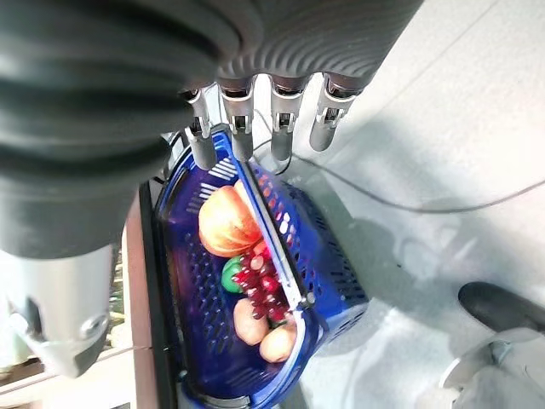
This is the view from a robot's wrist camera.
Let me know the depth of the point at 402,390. 58 cm or so.
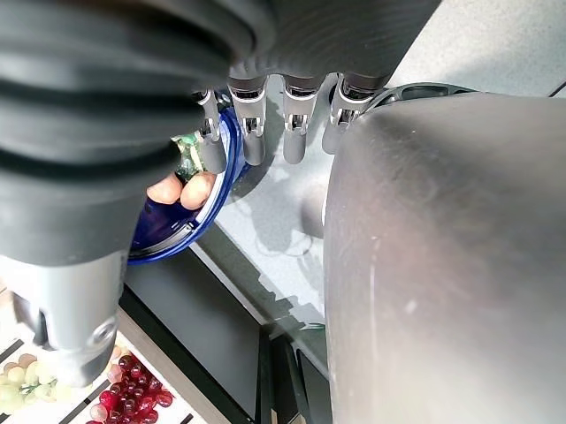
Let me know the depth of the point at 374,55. 9 cm or so.
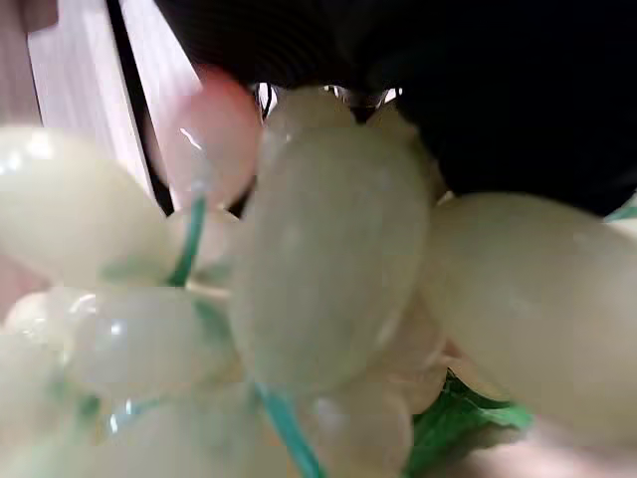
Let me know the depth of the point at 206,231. 8 cm or so.
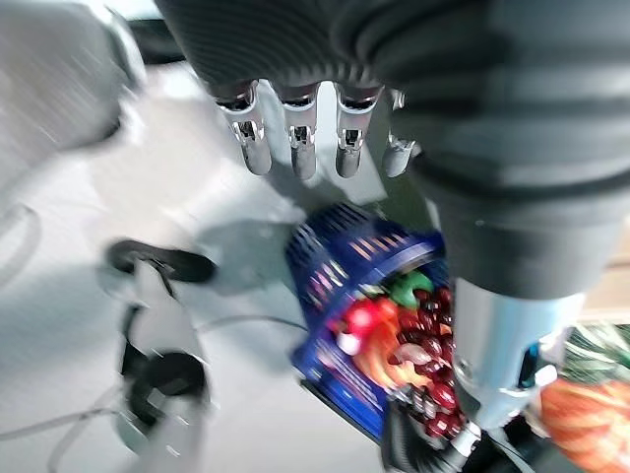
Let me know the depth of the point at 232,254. 72 cm or so.
